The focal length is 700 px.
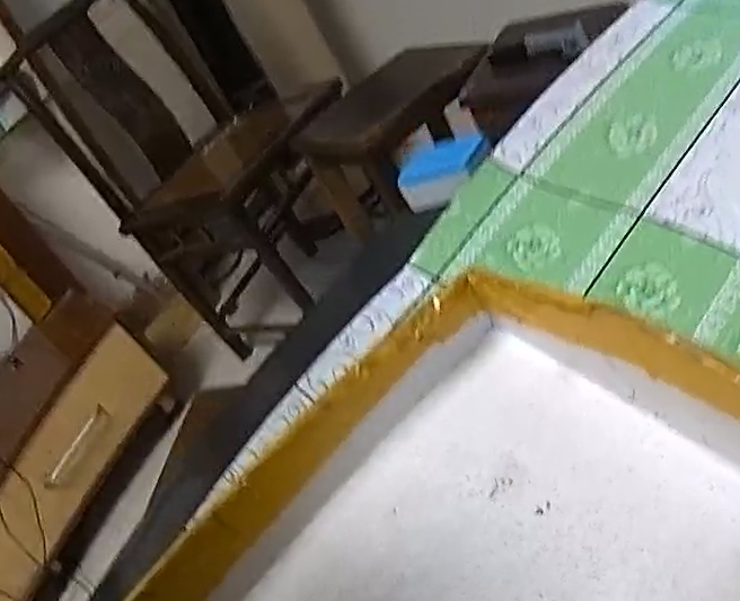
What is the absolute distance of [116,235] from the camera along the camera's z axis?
75.93 inches

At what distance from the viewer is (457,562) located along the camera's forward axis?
0.656ft

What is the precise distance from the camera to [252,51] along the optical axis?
1.694 m

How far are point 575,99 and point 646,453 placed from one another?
177 mm

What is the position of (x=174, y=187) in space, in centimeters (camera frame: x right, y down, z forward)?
(-45.5, -27.0, 154.4)

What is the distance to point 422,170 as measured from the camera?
1.135 ft

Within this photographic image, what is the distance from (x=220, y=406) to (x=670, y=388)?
0.709 meters

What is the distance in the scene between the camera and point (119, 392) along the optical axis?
1.631 metres

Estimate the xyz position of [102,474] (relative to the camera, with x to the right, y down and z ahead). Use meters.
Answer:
(-0.690, 0.379, 1.621)

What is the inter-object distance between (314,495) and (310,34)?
1.779 metres

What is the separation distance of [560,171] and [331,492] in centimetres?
15.9

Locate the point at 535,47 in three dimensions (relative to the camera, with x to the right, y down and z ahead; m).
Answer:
(0.260, -0.462, 1.171)

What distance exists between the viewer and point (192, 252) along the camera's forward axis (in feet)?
5.190

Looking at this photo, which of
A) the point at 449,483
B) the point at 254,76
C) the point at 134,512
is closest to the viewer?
the point at 449,483

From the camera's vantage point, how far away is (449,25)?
1.699 m

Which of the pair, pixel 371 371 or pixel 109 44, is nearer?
pixel 371 371

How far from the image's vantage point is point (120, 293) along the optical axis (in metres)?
2.028

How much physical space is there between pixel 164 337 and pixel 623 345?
73.25 inches

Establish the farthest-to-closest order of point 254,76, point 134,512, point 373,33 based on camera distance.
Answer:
point 373,33
point 254,76
point 134,512

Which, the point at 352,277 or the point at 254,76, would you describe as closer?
the point at 352,277

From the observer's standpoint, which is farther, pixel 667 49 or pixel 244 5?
pixel 244 5

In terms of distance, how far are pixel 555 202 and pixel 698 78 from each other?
0.090 meters

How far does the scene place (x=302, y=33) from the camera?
5.904ft
